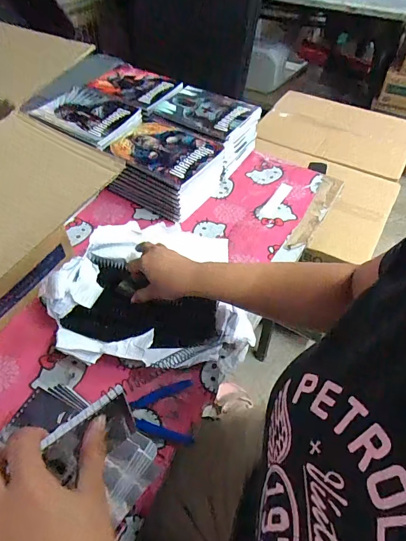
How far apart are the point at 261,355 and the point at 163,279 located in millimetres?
941

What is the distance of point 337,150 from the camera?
1.25 m

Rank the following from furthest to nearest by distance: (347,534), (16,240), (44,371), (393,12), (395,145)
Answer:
(393,12) → (395,145) → (44,371) → (16,240) → (347,534)

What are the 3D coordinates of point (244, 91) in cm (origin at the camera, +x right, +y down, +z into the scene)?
(26.6, -114.3, 238.1)

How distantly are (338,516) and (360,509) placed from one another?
0.043 ft

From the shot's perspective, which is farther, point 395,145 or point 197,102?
point 395,145

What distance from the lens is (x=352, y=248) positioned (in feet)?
3.28

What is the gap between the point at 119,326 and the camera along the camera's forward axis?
58.6 centimetres

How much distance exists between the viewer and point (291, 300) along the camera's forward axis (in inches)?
18.61

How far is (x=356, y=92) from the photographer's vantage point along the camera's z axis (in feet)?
8.32

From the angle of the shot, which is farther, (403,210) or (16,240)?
(403,210)

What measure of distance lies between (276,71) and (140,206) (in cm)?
189.0

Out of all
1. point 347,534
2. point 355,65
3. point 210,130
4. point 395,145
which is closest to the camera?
point 347,534

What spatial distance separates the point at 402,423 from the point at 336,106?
4.567 feet

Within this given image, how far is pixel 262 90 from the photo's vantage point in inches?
91.81

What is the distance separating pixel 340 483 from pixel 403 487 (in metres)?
0.04

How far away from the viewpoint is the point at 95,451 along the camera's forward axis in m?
0.28

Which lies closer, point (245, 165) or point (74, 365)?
point (74, 365)

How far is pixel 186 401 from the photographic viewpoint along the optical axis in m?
0.54

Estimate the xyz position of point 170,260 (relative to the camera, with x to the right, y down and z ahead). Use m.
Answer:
(-0.046, -0.014, 0.533)

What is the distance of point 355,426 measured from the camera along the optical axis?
22.0 cm

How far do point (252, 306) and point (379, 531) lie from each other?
1.065 ft

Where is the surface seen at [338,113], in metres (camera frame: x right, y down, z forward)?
(0.486, -0.562, 1.333)
